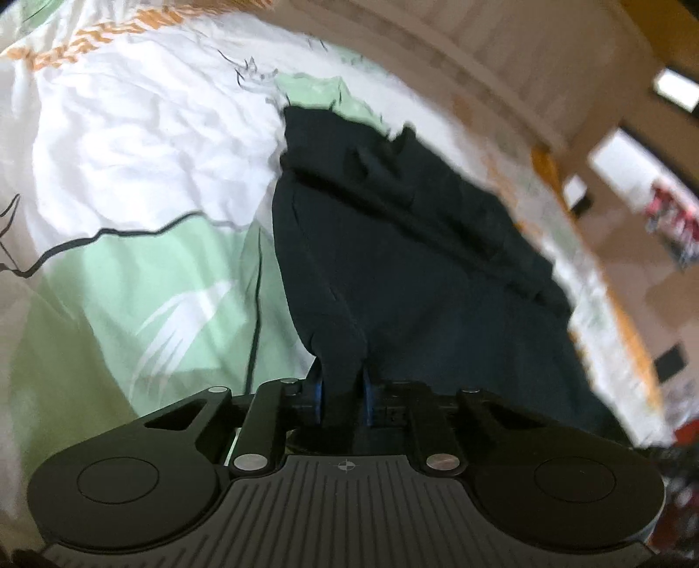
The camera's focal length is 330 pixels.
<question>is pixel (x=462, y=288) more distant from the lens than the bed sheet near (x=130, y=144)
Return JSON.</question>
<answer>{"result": true}</answer>
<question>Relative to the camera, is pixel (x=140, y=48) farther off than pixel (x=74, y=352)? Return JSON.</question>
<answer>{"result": true}</answer>
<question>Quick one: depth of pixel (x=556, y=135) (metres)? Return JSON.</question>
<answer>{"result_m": 1.052}</answer>
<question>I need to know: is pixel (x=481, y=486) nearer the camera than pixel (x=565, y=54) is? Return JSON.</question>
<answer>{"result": true}</answer>
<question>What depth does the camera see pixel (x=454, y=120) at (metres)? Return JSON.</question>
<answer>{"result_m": 0.787}</answer>
